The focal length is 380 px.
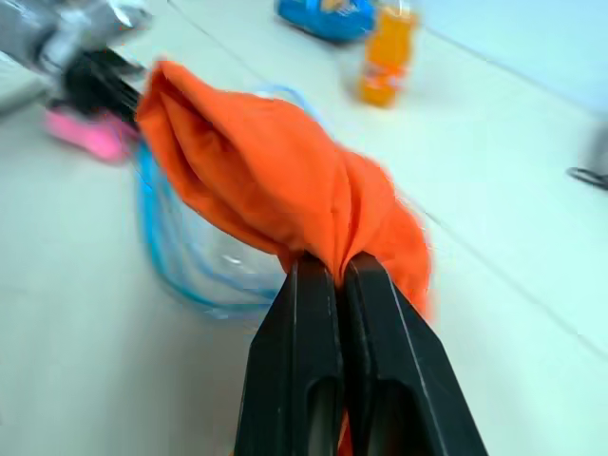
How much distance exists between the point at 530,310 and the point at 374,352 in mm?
333

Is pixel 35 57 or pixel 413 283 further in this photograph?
pixel 35 57

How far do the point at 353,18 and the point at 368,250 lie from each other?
579mm

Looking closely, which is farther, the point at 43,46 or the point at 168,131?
the point at 43,46

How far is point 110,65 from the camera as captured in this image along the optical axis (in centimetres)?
35.1

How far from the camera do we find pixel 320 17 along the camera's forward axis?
0.58 metres

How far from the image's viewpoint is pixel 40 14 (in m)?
0.31

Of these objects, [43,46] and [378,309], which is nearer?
[378,309]

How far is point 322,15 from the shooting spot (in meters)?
0.58

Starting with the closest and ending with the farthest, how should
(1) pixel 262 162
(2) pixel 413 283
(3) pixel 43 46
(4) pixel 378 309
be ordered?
(4) pixel 378 309 → (1) pixel 262 162 → (2) pixel 413 283 → (3) pixel 43 46

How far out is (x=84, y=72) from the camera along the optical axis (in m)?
0.33

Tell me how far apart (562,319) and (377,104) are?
13.52 inches

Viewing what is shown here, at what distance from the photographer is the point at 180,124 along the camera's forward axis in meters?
0.11

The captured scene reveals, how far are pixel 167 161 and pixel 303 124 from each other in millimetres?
42

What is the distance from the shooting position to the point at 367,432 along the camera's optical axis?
2.46 inches

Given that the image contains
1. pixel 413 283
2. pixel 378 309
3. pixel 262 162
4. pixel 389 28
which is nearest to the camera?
pixel 378 309

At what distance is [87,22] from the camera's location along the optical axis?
32.0 cm

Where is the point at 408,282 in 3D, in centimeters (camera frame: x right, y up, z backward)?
(3.4, -1.8, -11.9)

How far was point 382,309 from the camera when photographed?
6.8 centimetres

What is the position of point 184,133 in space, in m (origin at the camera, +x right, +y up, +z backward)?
(-0.032, 0.026, -0.105)

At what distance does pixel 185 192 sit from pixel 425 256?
81mm

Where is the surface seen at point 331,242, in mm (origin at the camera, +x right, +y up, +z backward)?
(7, -4, -86)

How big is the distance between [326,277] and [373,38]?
465mm
